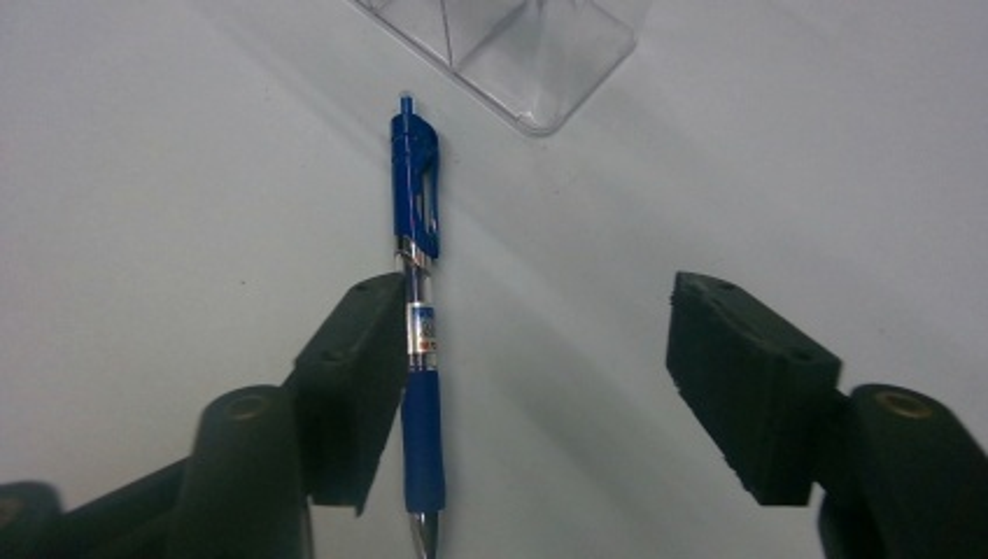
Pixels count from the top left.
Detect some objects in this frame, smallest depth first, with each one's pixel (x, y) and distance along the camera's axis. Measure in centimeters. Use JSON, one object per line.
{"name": "blue pen", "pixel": [413, 143], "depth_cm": 16.7}
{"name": "clear plastic box", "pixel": [534, 61], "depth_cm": 18.6}

